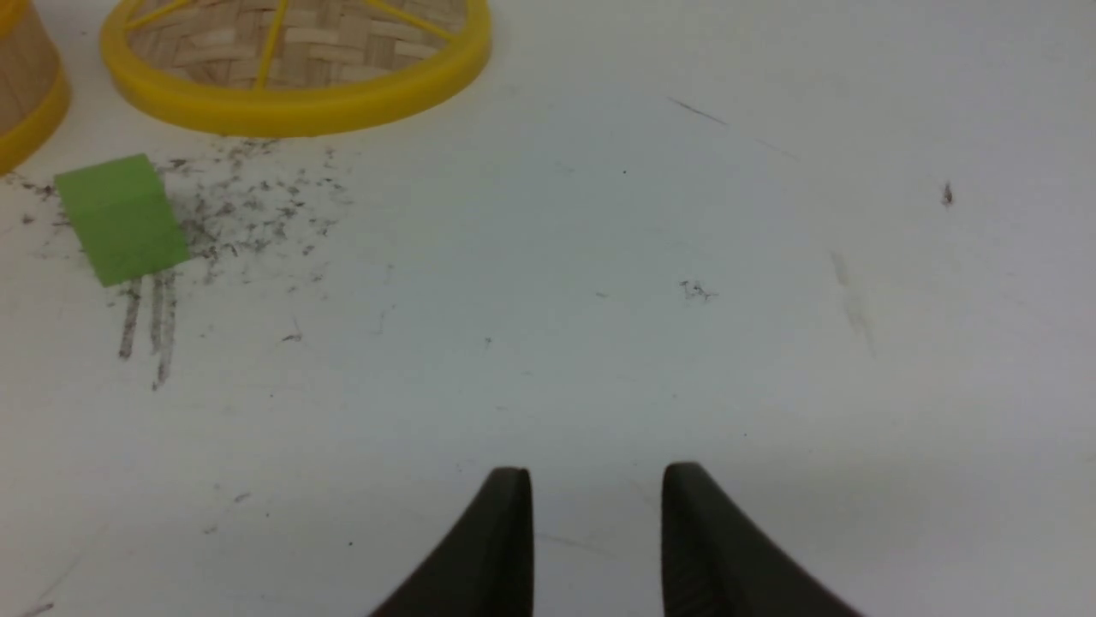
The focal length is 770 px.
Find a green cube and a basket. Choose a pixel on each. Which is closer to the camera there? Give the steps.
Green cube: at (112, 191), depth ≈ 29.8 cm
Basket: at (234, 67), depth ≈ 39.9 cm
Compare the depths: 29.8 < 39.9
Answer: green cube
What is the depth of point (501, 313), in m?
0.307
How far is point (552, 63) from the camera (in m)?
0.463
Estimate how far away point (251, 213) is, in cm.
34.7
